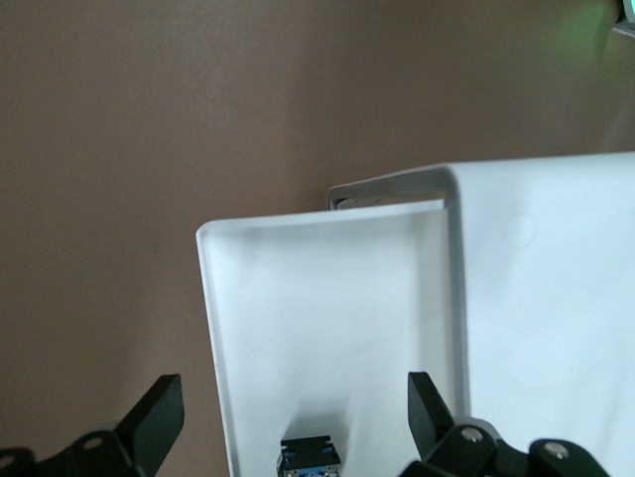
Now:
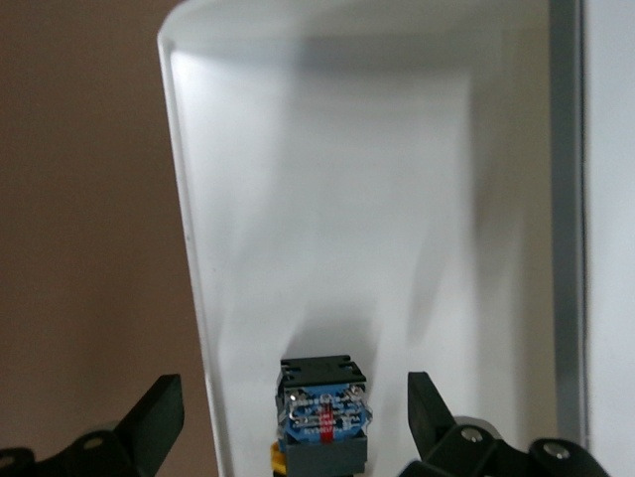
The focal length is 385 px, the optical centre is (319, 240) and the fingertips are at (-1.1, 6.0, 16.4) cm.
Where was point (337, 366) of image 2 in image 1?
[321, 448]
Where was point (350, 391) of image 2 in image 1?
[329, 469]
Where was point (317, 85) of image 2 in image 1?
[308, 253]
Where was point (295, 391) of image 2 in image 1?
[291, 471]
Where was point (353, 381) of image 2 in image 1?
[331, 463]
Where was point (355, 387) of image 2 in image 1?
[333, 466]
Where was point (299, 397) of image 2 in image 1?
[294, 474]
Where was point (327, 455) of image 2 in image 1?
out of view
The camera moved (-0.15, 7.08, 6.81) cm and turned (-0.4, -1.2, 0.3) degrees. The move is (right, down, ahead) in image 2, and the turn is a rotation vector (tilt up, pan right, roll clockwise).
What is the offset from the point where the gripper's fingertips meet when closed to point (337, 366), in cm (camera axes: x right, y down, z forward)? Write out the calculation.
In image 1: (321, 448)
Lens distortion: small
With the camera's turn undone = (321, 448) rotated by (0.4, 1.2, -0.3) degrees = (330, 445)
Disparity in y = 445 - 366 = 79 px
Pixels from centre = 445 - 240 = 205 px
Depth = (focal length · move down - pixels from centre · move ahead) / disparity = (385 · 7.08 - 205 · 6.81) / 79 = (2725.8 - 1396.05) / 79 = 1329.75 / 79 = 16.8 cm
Right of the camera = (x - centre x) · depth / focal length = (337 - 319) · 16.8 / 385 = 0.8 cm
Down from the camera = (y - centre y) · depth / focal length = (366 - 240) · 16.8 / 385 = 5.5 cm
From the fingertips = (right, down, depth) - fingertips = (0.8, 5.5, 16.8) - (-1.1, 6.0, 16.4) = (1.9, -0.5, 0.4) cm
Between the fingers? yes
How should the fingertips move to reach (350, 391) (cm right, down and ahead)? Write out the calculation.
In image 1: (329, 469)
Lens distortion: small
With the camera's turn undone = (329, 469) rotated by (0.4, 1.2, -0.3) degrees = (338, 465)
Disparity in y = 465 - 391 = 74 px
Pixels from centre = 465 - 240 = 225 px
Depth = (focal length · move down - pixels from centre · move ahead) / disparity = (385 · 7.08 - 225 · 6.81) / 74 = (2725.8 - 1532.25) / 74 = 1193.55 / 74 = 16.1 cm
Right of the camera = (x - centre x) · depth / focal length = (350 - 319) · 16.1 / 385 = 1.3 cm
Down from the camera = (y - centre y) · depth / focal length = (391 - 240) · 16.1 / 385 = 6.3 cm
From the fingertips = (right, down, depth) - fingertips = (1.3, 6.3, 16.1) - (-1.1, 6.0, 16.4) = (2.4, 0.3, -0.3) cm
Between the fingers? maybe
